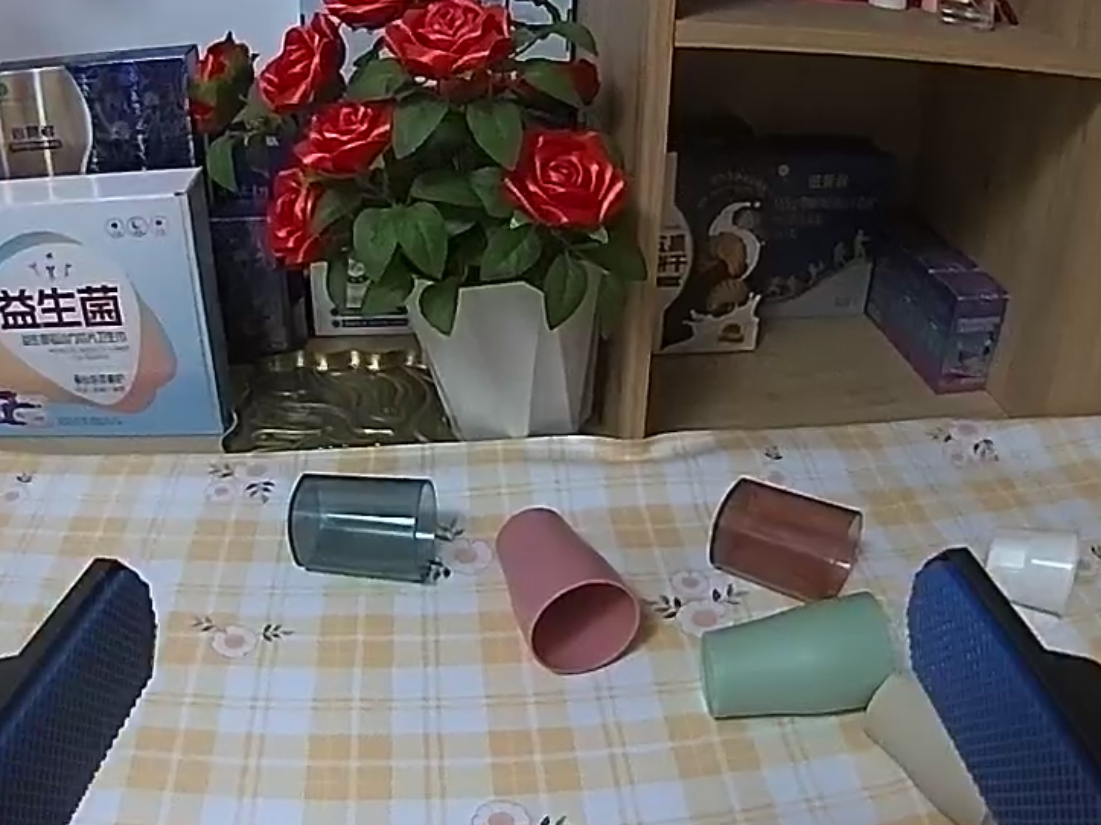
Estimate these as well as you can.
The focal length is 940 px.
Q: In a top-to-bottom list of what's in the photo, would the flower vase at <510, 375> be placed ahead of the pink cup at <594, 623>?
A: Yes.
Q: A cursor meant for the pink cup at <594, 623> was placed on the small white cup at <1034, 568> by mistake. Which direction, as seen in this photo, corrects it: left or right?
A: Left.
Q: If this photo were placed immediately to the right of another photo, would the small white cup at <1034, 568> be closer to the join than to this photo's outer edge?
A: No.
